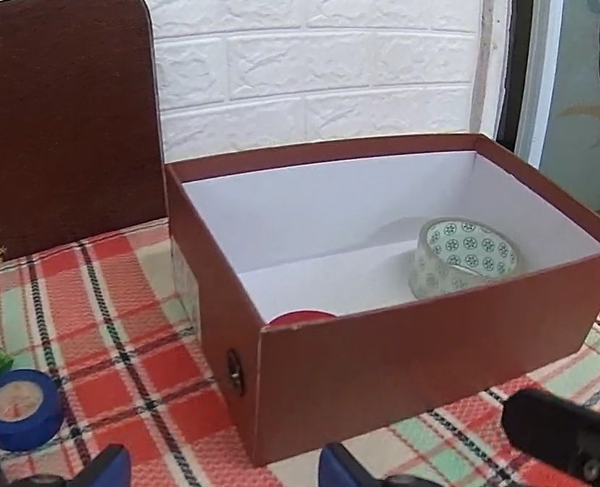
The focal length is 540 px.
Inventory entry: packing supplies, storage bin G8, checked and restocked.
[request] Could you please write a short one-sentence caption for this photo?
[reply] An open brown box with items inside sits on a table in front of a white brick-patterned wall.
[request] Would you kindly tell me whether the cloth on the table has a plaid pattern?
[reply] Yes, it does.
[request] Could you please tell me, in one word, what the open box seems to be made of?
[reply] Cardboard
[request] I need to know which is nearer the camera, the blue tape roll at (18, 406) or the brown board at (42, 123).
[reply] The blue tape roll, by the look of it.
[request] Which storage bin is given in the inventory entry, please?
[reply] Storage bin G8
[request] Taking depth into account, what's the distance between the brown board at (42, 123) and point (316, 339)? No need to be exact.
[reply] Straight line: 34 cm.
